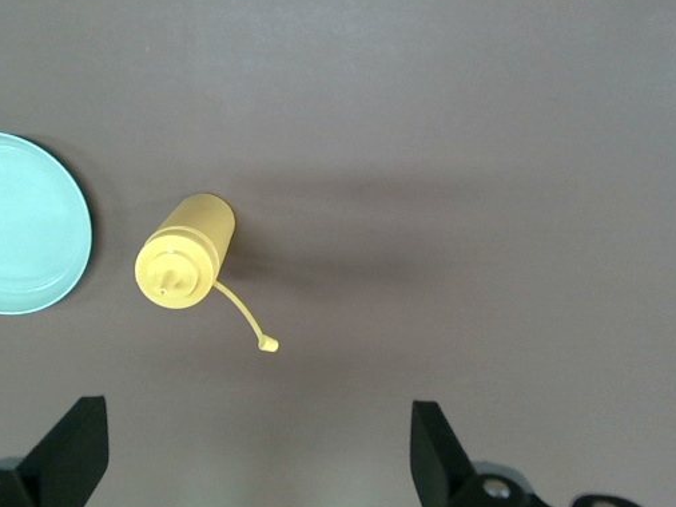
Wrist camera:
Camera-to-yellow bottle range in cm? It's roughly 39.7 centimeters from the lens.
How far to the left or right of where the gripper is pointing is the yellow bottle in cm? It's 7.9 centimeters to the left.
